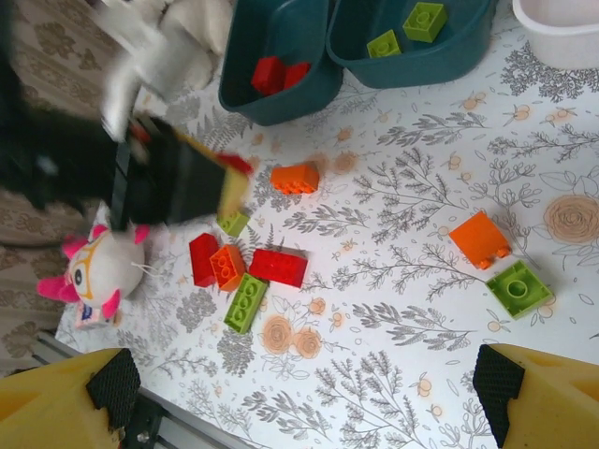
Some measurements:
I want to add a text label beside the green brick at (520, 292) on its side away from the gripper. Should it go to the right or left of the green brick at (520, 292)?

right

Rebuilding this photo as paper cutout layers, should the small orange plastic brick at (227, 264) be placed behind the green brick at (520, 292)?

yes

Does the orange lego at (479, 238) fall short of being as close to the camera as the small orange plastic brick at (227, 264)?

no

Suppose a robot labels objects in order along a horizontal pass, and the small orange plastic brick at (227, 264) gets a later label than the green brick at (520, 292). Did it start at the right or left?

right

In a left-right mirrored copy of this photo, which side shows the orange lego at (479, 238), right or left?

left

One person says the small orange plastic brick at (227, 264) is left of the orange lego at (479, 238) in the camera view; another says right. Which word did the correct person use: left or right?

left

